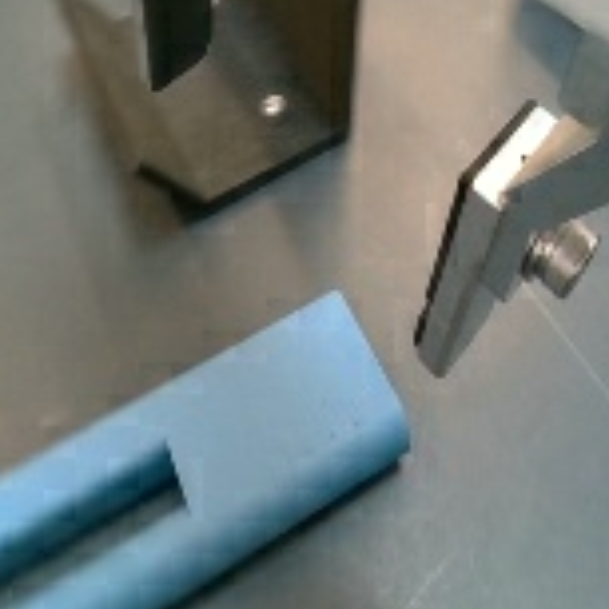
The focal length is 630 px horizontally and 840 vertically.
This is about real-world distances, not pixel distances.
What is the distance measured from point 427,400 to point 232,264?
0.297 ft

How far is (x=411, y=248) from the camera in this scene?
27.1cm

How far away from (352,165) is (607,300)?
11.5cm

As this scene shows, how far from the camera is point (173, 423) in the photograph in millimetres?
208

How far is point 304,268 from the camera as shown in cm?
26.5

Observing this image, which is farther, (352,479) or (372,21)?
(372,21)

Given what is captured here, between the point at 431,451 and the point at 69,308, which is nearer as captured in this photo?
the point at 431,451

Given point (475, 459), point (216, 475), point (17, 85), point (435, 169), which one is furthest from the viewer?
point (17, 85)

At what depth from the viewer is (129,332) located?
24.8 cm

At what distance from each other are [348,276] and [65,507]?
0.427 feet

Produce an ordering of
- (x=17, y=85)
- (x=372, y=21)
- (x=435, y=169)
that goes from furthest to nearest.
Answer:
(x=372, y=21) → (x=17, y=85) → (x=435, y=169)

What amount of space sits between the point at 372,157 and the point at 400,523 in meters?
0.135

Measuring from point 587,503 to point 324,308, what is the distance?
103mm

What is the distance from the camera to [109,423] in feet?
0.679

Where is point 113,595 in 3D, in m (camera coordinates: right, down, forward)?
(-0.057, 0.065, 0.183)

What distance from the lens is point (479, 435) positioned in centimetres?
23.1

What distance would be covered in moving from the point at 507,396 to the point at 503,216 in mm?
145

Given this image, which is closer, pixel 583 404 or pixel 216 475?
pixel 216 475

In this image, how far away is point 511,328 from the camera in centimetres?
25.3

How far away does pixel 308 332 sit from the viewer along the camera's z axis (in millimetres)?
226

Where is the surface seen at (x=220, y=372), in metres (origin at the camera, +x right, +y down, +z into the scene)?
(-0.030, 0.018, 0.218)

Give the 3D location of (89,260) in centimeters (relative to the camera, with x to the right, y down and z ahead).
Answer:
(-9.3, -1.4, 26.5)

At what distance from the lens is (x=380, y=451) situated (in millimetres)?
209
